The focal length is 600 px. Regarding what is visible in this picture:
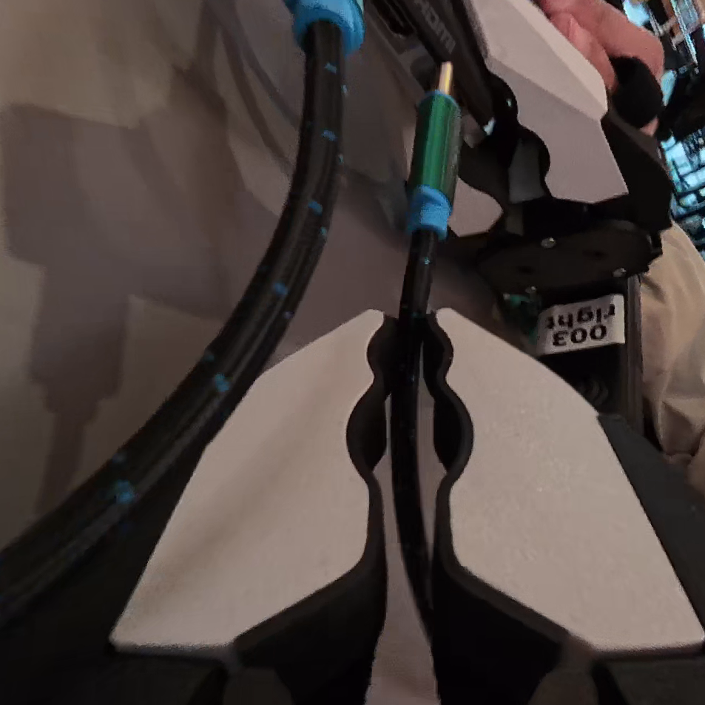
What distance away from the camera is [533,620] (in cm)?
6.3

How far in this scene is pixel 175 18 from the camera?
214 millimetres

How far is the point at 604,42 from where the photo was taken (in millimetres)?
191

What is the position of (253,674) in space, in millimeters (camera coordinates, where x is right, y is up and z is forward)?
(-9, -32, 60)

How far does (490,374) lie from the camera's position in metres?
0.101

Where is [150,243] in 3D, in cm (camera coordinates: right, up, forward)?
(-5.5, 3.0, 17.5)

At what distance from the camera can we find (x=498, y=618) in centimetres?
6.5

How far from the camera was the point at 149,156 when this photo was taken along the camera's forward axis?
18.6cm

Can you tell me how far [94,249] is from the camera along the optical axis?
0.162 meters

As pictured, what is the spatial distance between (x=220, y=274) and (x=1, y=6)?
85 millimetres

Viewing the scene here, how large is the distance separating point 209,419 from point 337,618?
28 mm

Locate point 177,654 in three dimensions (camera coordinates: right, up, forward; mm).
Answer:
(-18, -32, 64)

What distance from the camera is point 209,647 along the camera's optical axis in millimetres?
64

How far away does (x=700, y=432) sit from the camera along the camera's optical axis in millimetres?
407
